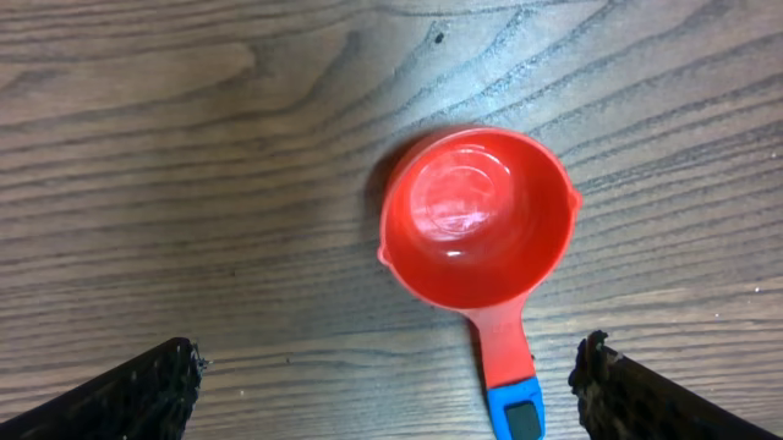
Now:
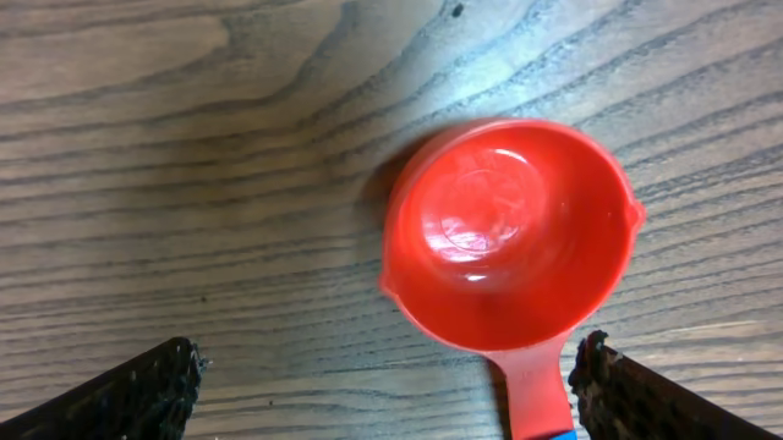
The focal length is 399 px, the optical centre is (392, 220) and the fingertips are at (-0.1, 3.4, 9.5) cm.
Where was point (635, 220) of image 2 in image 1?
[574, 208]
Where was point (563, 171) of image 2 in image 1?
[523, 168]
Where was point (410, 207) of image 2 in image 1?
[402, 197]
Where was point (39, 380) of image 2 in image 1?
[94, 343]
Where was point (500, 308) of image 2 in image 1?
[475, 277]
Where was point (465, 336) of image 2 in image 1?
[447, 299]
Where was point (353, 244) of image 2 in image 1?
[356, 227]
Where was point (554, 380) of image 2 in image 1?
[518, 334]
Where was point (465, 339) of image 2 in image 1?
[447, 301]
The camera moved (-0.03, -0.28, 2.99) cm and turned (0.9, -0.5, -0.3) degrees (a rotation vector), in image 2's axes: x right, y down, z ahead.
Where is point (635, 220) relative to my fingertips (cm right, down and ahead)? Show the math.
In image 1: (574, 208)
Lens distortion: small
Without the rotation = (574, 208) rotated by (-0.9, 0.5, 0.3) degrees = (578, 215)
Shift in x = 578 - 635 = -57 px
Pixels from centre = 578 - 392 = 186 px
Depth = (focal length · move right - pixels from centre · move ahead) / shift = (399 · (-0.03) - 186 · 2.99) / (-57) = (-11.97 - 556.14) / (-57) = -568.11 / (-57) = 10.0 cm
Right of the camera = (x - centre x) · depth / focal length = (635 - 392) · 10.0 / 399 = 6.1 cm
Down from the camera = (y - centre y) · depth / focal length = (220 - 220) · 10.0 / 399 = 0.0 cm
From the fingertips = (right, down, depth) - fingertips = (6.1, 0.0, 10.0) - (-0.1, 3.4, 9.5) = (6.2, -3.4, 0.5) cm
Between the fingers? no
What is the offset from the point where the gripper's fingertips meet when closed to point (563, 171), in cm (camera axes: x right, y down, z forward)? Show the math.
In image 1: (523, 168)
Lens distortion: small
Without the rotation = (523, 168) rotated by (-0.9, 0.5, 0.3) degrees = (527, 175)
Shift in x = 527 - 563 = -36 px
Pixels from centre = 527 - 392 = 135 px
Depth = (focal length · move right - pixels from centre · move ahead) / shift = (399 · (-0.03) - 135 · 2.99) / (-36) = (-11.97 - 403.65) / (-36) = -415.62 / (-36) = 11.5 cm
Right of the camera = (x - centre x) · depth / focal length = (563 - 392) · 11.5 / 399 = 4.9 cm
Down from the camera = (y - centre y) · depth / focal length = (171 - 220) · 11.5 / 399 = -1.4 cm
From the fingertips = (right, down, depth) - fingertips = (4.9, -1.4, 11.5) - (-0.1, 3.4, 9.5) = (5.0, -4.8, 2.0) cm
Between the fingers? no
